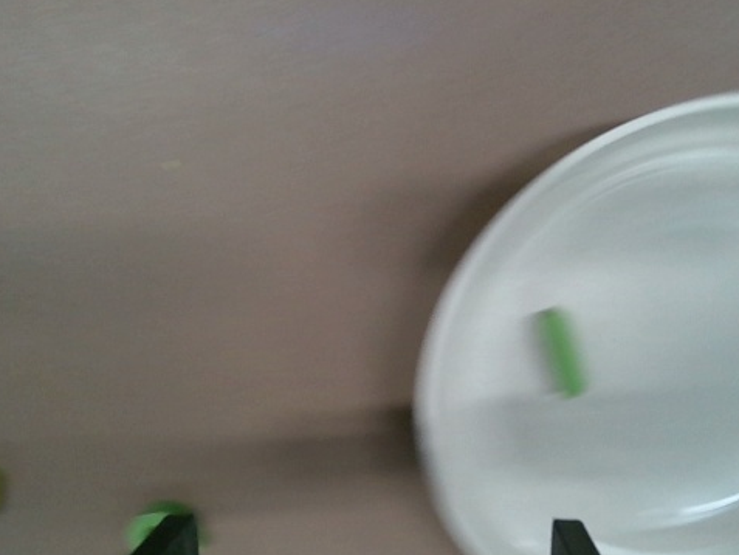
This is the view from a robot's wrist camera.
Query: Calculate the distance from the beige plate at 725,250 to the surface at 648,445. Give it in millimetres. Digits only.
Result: 77
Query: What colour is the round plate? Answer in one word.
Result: White
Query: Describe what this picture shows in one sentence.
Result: A blurry view from above shows part of a white plate with a small green stick-shaped object on it, resting on a brownish surface, with dark gripper tips and another green object at the bottom edge.
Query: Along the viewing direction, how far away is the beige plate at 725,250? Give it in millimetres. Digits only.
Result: 195
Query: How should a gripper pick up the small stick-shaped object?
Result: Close the jaws gently across its narrow sides, keeping clear of the surface beneath it.
